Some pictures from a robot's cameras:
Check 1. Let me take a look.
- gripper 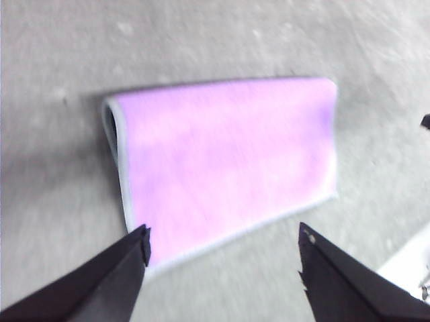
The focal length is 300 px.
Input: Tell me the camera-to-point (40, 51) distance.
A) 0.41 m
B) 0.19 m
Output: B
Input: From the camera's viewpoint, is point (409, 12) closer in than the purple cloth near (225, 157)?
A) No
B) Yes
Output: A
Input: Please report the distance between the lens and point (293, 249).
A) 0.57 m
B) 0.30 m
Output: B
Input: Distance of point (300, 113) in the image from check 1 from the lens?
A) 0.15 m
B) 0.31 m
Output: B
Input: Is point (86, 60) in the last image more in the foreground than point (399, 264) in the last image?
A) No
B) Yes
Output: B
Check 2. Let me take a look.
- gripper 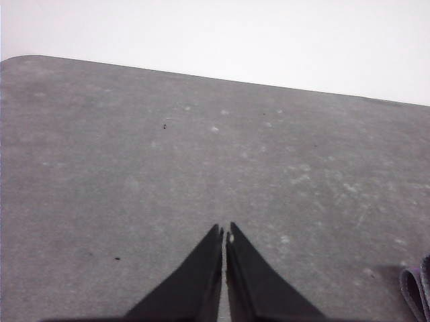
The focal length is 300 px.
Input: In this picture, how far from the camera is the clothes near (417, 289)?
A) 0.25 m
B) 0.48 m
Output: A
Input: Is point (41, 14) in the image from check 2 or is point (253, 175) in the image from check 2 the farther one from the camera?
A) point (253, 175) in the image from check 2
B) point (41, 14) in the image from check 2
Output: B
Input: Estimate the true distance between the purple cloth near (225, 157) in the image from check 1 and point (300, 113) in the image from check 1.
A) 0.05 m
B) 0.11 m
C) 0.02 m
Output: B
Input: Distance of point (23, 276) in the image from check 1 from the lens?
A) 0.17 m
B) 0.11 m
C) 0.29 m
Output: A
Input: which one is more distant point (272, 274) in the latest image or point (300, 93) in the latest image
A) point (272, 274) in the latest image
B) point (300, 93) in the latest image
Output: B
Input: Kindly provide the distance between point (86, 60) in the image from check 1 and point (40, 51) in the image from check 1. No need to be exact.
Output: 0.03 m.
